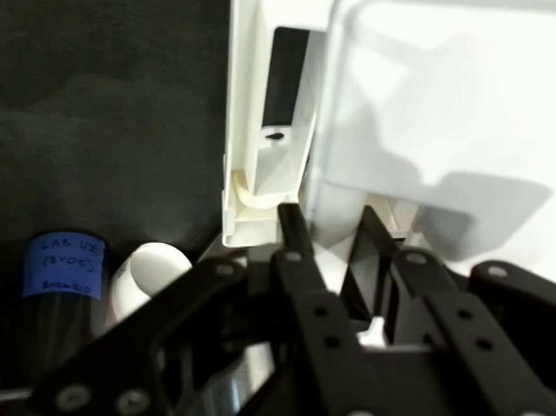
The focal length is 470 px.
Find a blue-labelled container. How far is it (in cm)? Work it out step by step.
Pixel: (63, 265)
Edge pixels: (20, 306), (106, 311)
Span in pixels = √((106 − 20)² + (311 − 306)²) = 86 px
Physical span ≈ 5.9 cm
Distance from the camera = focal length × physical span ÷ span in pixels = 470 × 5.9 ÷ 86 = 32.2 cm
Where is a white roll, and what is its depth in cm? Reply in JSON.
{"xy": [157, 269], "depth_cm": 37.4}
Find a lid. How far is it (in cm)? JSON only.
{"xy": [447, 96], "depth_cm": 11.2}
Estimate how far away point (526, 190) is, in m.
0.124
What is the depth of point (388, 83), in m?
0.113
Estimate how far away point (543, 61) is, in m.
0.103
